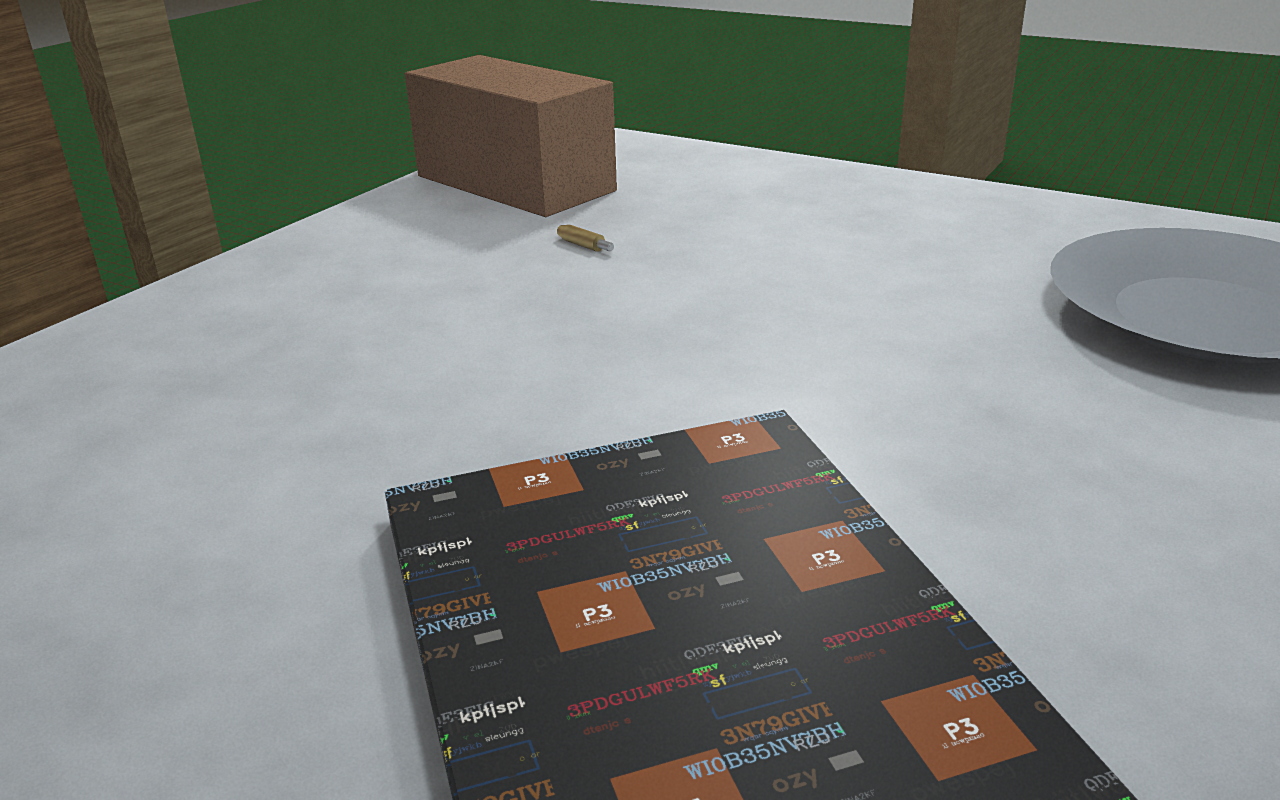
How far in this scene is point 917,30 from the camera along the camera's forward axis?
7.932 feet

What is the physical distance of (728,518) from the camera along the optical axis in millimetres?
390

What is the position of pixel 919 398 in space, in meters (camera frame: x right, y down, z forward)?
(0.128, -0.001, 0.494)

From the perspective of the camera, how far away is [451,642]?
1.106 ft

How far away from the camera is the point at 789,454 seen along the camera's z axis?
16.76 inches

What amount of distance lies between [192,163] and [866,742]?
5.844 ft

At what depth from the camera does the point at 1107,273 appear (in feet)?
1.926

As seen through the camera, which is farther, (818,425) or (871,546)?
(818,425)

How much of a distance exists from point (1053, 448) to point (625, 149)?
0.479 metres

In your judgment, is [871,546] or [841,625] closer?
[841,625]

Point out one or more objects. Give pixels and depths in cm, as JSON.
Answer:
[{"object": "plug", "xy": [584, 238], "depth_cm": 65.7}]

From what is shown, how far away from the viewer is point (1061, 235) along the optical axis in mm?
662

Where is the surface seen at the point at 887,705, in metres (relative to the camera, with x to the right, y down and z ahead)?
(0.071, 0.088, 0.310)

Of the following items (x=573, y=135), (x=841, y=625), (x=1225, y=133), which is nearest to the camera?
(x=841, y=625)

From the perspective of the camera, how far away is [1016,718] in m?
0.304

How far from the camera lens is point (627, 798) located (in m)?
0.284

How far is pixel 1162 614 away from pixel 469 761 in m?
0.235

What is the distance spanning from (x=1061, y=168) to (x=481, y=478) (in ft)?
9.679
